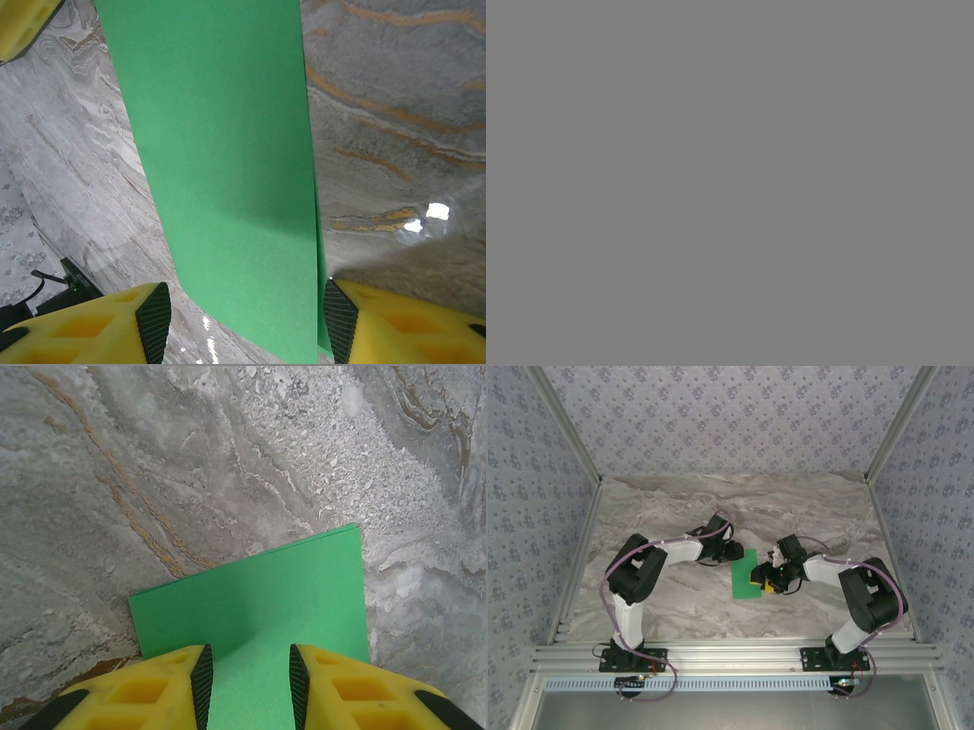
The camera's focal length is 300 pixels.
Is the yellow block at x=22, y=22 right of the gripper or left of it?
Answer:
left
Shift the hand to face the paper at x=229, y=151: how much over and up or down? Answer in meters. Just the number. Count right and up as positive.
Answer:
-0.006, +0.038
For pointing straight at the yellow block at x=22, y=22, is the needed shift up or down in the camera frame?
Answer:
up
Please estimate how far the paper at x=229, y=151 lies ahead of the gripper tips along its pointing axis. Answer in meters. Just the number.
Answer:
0.026
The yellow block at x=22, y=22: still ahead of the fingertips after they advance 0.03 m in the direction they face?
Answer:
yes
